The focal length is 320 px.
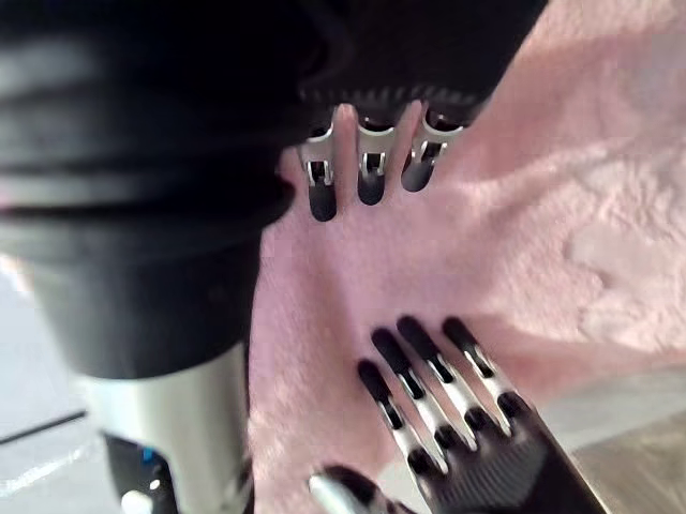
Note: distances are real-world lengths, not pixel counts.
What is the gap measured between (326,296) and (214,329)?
0.404 ft

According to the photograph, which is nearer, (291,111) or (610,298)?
(291,111)

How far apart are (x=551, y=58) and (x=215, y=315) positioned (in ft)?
0.69

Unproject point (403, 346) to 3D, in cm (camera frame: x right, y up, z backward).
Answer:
(4.4, -4.9, -20.2)

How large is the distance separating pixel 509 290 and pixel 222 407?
0.18 m

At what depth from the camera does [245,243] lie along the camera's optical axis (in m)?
0.07

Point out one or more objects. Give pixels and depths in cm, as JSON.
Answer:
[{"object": "towel", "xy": [558, 194], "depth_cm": 19.2}]

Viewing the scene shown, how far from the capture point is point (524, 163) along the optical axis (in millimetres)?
187

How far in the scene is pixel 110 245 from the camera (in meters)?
0.05

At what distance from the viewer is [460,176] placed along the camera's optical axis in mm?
183

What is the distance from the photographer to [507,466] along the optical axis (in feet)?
0.51

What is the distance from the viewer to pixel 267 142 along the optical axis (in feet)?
0.20

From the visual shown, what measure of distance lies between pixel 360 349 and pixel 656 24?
0.24 m

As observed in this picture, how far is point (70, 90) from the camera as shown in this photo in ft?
0.12

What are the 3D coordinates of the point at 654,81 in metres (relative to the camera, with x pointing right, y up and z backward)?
(0.182, 0.106, -0.179)

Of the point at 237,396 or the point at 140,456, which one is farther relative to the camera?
the point at 237,396

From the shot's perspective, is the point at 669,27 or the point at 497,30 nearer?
the point at 497,30

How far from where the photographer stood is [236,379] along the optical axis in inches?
3.60
